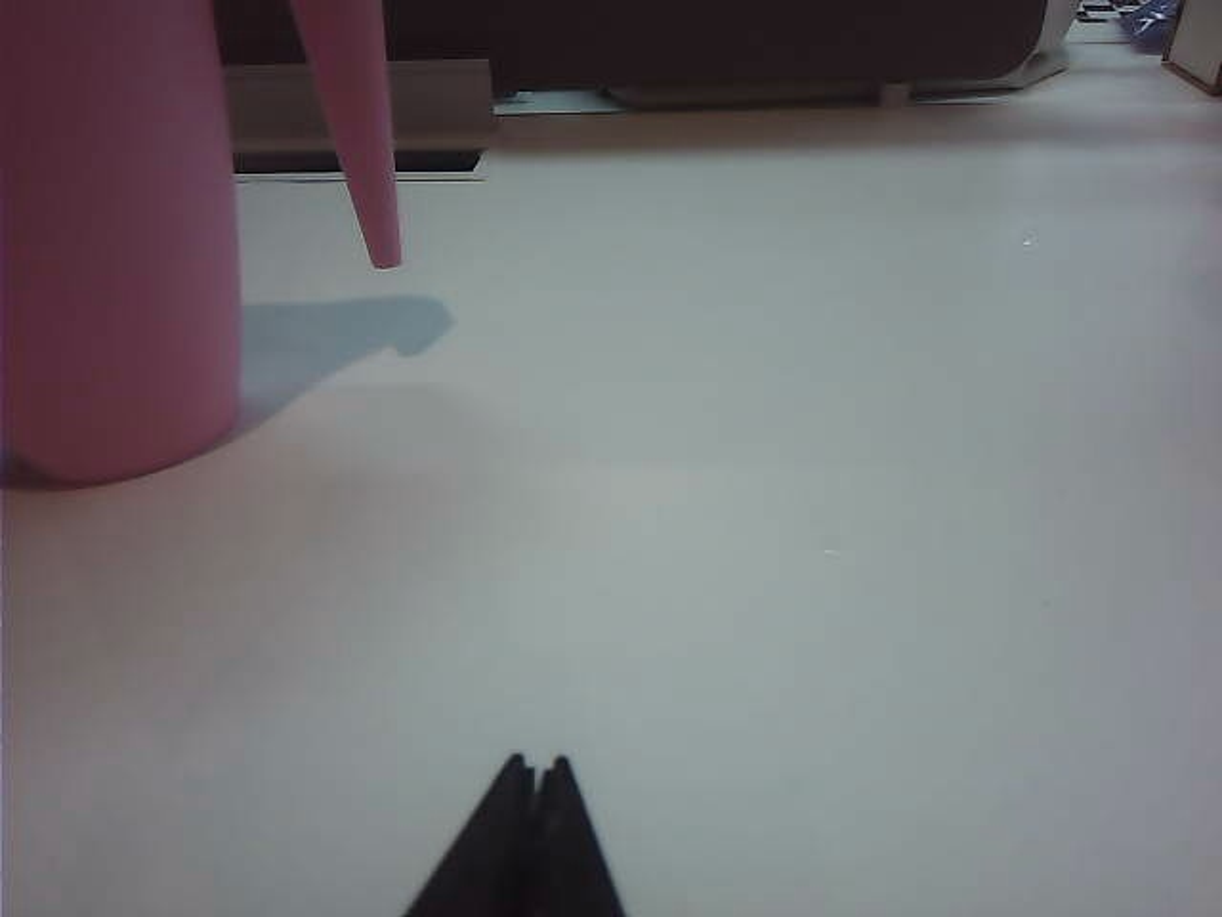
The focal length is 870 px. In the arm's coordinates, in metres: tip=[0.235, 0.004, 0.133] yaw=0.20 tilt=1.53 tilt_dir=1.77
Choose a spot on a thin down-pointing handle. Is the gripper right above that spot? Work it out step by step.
Thin down-pointing handle: pixel (354, 123)
Going straight down, the gripper lands: below the picture
Error right in the picture ≈ -0.091 m
Error up in the picture ≈ 0.264 m
Picture right, in the arm's axes = (cos(yaw), sin(yaw)) = (cos(0.20), sin(0.20)) = (0.980, 0.199)
Picture up, in the arm's axes = (-sin(yaw), cos(yaw)) = (-0.199, 0.980)
Move = error right × picture right + error up × picture up = -0.091 × (0.980, 0.199) + 0.264 × (-0.199, 0.980) = (-0.142, 0.241) m
New position = tip + move = (0.235, 0.004) + (-0.142, 0.241) = (0.093, 0.245) m
Distance to move = √((-0.142)² + 0.241²) = 0.280 m
Lined up (within 0.02 m)? 0.280 ≥ 0.02, so no
